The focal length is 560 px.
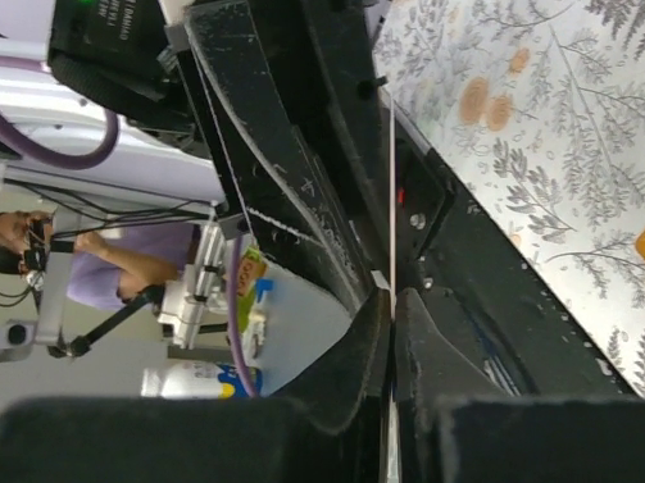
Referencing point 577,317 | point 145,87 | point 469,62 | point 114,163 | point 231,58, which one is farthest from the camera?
point 114,163

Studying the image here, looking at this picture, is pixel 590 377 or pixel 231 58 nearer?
pixel 231 58

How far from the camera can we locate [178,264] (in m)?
1.485

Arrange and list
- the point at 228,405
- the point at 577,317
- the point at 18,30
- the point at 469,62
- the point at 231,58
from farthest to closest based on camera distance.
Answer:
1. the point at 18,30
2. the point at 469,62
3. the point at 577,317
4. the point at 231,58
5. the point at 228,405

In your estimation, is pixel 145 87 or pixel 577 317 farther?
pixel 577 317

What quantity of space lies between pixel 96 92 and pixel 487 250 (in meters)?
0.259

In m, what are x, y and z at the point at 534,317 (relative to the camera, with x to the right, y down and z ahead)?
(0.130, 0.047, 0.328)

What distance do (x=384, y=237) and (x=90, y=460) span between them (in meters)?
0.158

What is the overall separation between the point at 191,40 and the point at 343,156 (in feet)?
0.204

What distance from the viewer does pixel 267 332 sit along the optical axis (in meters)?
0.862

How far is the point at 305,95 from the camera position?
0.205 meters

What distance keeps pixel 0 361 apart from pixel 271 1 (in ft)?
2.570

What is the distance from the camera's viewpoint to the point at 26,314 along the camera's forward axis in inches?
32.66

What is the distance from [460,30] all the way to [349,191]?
13.13 inches

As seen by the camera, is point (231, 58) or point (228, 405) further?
point (231, 58)

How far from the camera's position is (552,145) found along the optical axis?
336 millimetres

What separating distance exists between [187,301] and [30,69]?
109.6 centimetres

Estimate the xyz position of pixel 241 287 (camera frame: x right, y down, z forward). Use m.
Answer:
(-0.130, 0.076, 0.946)

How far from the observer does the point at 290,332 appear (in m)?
0.765

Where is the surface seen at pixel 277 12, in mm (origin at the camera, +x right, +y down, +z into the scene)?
(-15, -79, 193)

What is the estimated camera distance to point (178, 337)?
1494 millimetres

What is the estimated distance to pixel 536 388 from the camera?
1.036 ft

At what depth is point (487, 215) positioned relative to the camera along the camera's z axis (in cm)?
38.9
